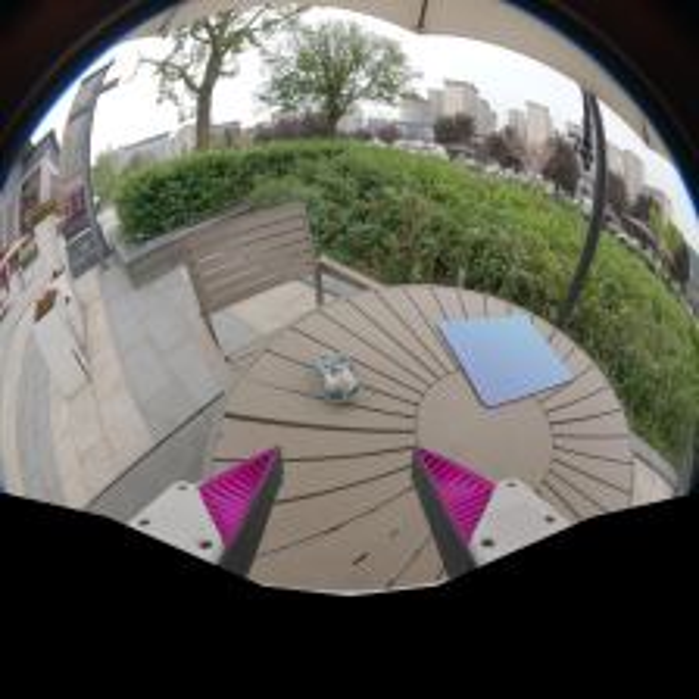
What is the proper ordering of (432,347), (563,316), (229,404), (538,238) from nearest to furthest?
(229,404)
(432,347)
(563,316)
(538,238)

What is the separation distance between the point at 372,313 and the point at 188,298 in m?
2.03

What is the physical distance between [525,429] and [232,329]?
173.9 cm

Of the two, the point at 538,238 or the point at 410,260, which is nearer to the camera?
the point at 538,238

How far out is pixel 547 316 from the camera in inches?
53.51

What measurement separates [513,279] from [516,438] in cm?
141.4

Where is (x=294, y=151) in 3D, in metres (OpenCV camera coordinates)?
(-0.728, -2.606, 2.856)

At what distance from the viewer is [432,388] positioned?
1.361ft

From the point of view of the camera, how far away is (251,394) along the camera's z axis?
392mm

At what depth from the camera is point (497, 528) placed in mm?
66

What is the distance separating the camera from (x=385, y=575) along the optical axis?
0.21m

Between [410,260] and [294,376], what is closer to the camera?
[294,376]

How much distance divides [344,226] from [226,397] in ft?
6.98

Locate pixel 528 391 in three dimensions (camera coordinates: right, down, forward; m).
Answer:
(0.316, 0.076, 0.402)

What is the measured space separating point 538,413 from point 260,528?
1.492 ft

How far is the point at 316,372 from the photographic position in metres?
0.42

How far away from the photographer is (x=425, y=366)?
45.0 centimetres

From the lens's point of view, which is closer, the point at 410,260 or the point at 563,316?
the point at 563,316

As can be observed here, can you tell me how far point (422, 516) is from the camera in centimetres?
26.6

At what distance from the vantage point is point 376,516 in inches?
10.58

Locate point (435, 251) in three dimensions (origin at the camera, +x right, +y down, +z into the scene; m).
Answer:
(0.592, -0.675, 1.749)

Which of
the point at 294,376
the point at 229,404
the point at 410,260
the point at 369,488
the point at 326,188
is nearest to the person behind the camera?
the point at 369,488

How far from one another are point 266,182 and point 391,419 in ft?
9.10
